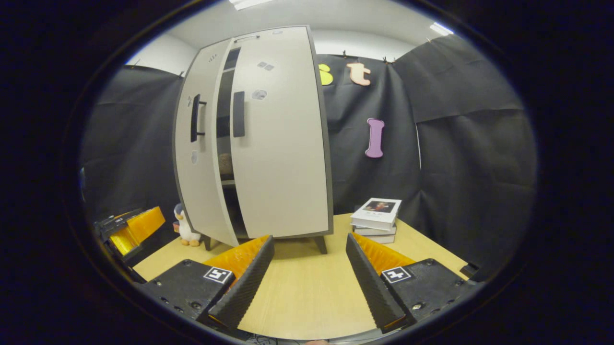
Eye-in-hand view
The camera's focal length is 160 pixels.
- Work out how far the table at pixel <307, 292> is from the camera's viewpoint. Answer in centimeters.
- The depth is 38.8 cm.
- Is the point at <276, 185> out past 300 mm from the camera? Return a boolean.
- true
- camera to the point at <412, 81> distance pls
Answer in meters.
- I'd say 0.961 m.
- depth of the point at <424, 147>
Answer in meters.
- It's about 1.067 m away.
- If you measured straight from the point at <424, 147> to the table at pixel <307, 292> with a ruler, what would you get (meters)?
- ~1.444 m
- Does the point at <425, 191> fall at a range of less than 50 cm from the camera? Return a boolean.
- false
